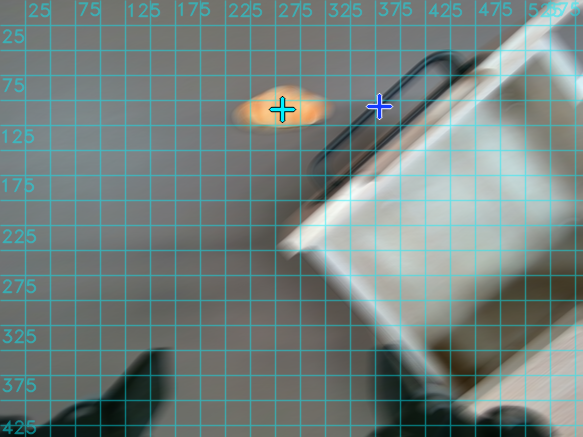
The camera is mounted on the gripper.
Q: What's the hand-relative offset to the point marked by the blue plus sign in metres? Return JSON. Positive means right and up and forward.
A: {"right_m": 0.092, "up_m": 0.131, "forward_m": 0.185}
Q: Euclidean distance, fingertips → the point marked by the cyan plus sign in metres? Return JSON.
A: {"result_m": 0.446}
